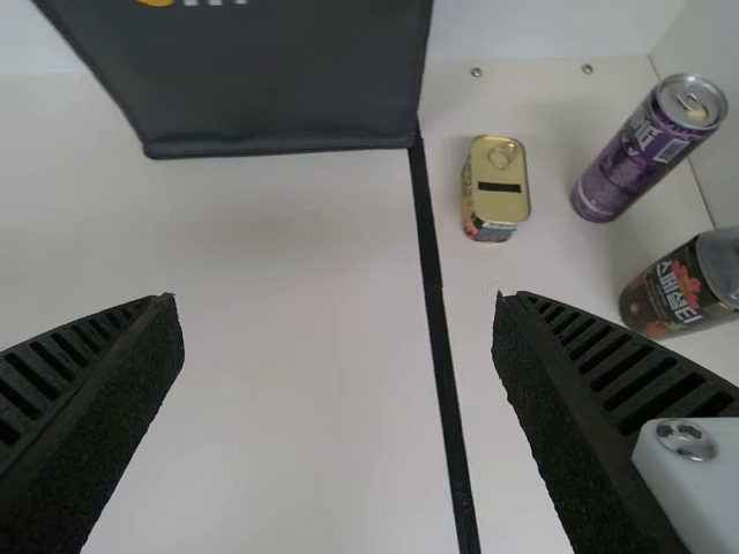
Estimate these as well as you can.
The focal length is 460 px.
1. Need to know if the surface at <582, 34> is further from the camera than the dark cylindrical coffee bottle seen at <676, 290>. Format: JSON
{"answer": true}
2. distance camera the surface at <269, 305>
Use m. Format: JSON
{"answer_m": 0.436}
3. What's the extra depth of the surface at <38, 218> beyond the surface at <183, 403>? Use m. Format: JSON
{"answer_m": 0.062}
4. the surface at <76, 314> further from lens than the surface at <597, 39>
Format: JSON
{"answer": false}
